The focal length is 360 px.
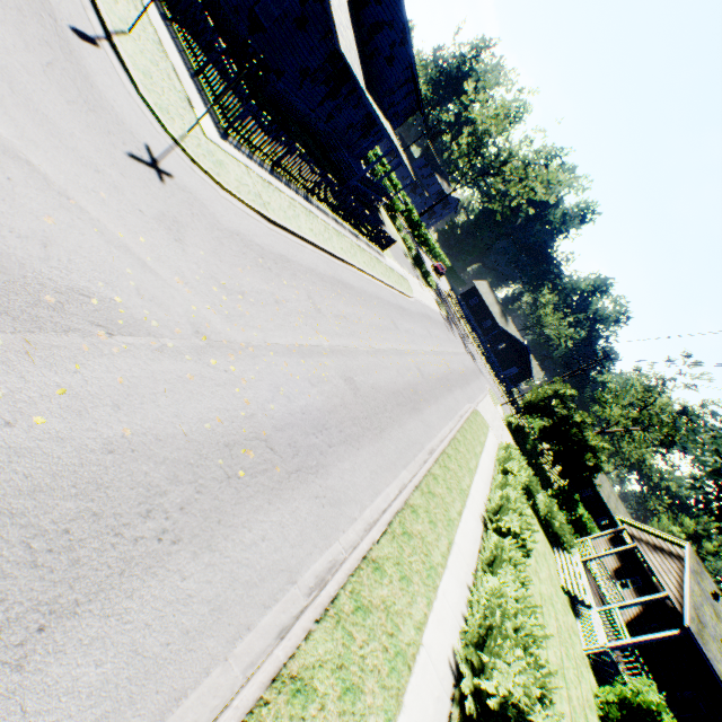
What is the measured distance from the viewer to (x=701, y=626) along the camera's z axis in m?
15.6

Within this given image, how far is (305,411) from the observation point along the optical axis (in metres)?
7.53

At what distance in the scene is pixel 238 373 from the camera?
636 centimetres

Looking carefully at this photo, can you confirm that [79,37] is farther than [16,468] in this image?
Yes

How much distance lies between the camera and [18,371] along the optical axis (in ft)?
11.8

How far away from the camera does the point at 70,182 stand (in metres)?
5.33

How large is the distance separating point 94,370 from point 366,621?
542cm

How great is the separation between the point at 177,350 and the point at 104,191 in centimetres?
294

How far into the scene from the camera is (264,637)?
4.39 metres

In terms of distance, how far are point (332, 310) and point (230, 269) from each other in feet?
14.3

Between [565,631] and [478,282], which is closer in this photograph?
[565,631]

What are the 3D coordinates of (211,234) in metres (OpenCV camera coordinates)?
(-3.26, -2.77, 7.88)

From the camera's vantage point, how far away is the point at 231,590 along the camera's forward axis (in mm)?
4336

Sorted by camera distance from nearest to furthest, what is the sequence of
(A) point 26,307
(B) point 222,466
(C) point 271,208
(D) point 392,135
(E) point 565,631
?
(A) point 26,307
(B) point 222,466
(C) point 271,208
(E) point 565,631
(D) point 392,135

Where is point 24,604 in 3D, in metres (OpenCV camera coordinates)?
(-2.67, 1.93, 2.87)

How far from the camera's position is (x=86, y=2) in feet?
27.6

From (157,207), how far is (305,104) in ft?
65.6

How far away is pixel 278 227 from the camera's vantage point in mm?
11453

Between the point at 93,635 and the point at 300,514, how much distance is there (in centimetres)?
311

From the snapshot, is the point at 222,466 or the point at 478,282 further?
the point at 478,282

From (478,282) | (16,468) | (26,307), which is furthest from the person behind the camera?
(478,282)

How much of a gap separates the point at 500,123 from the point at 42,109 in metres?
57.0

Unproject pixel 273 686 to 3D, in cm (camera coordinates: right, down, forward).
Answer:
(-98, 367, 407)
